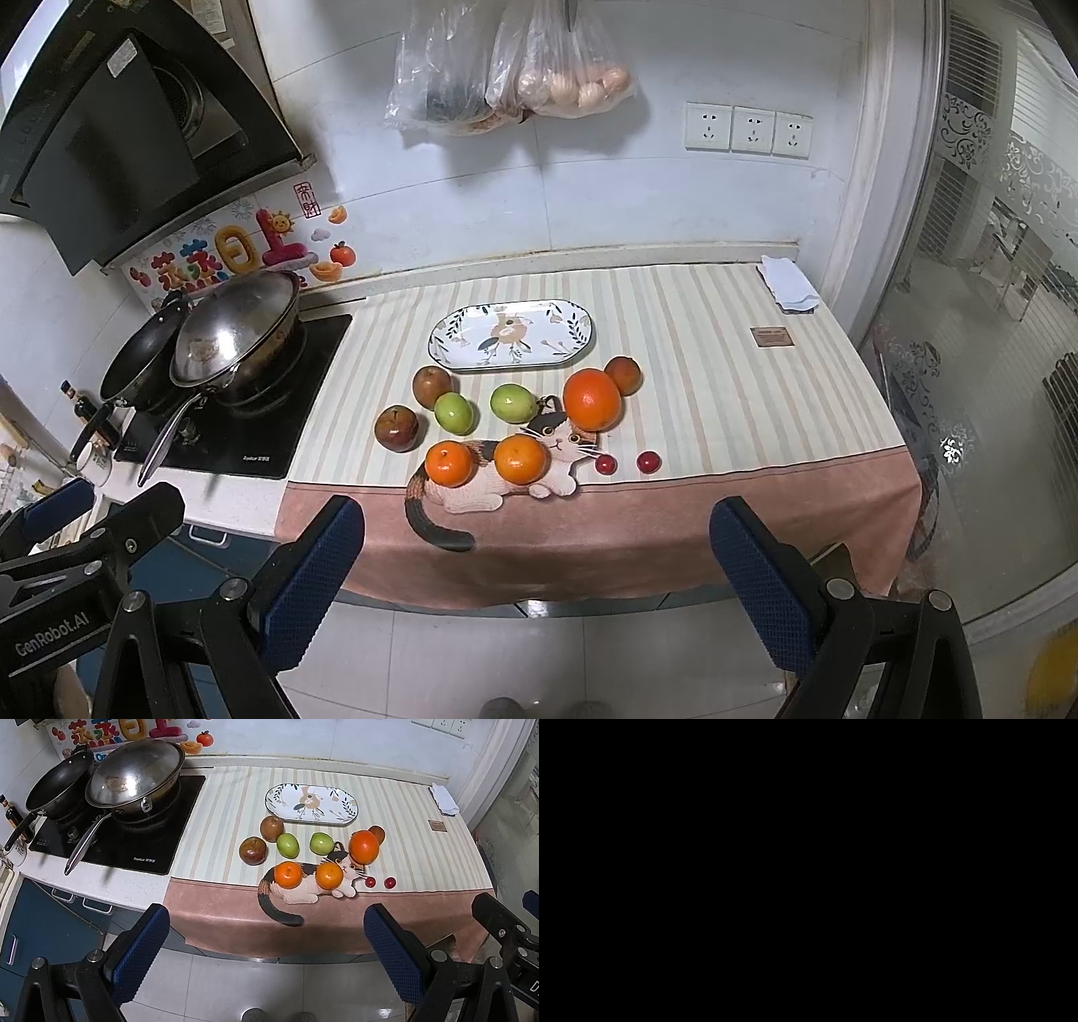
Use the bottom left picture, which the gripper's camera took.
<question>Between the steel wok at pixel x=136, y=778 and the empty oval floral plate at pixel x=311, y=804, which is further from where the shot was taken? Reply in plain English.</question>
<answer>The empty oval floral plate is more distant.</answer>
